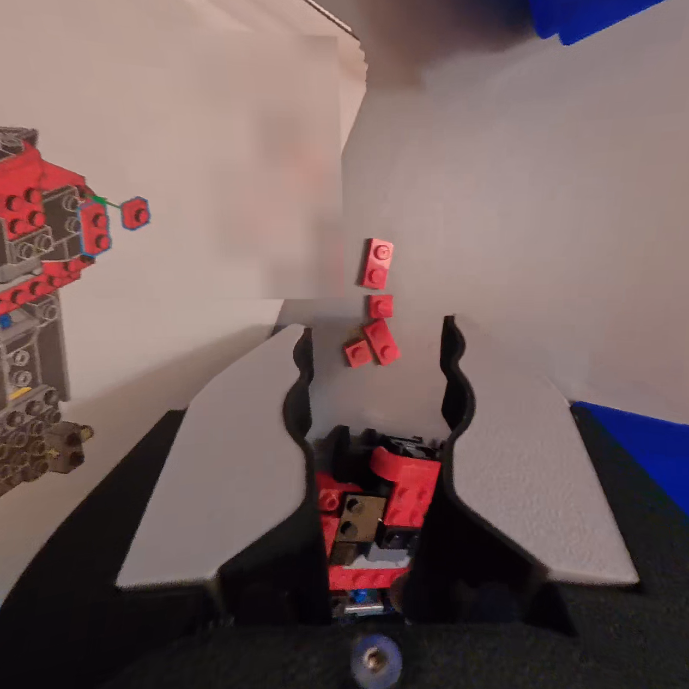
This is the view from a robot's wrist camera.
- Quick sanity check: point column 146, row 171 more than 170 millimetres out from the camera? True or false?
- False
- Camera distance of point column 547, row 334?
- 187 millimetres
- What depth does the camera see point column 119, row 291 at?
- 123 millimetres
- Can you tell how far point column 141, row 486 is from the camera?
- 78 millimetres
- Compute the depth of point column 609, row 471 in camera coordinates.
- 73 millimetres
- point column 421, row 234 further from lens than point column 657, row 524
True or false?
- True
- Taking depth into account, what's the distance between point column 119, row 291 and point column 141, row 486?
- 63 millimetres
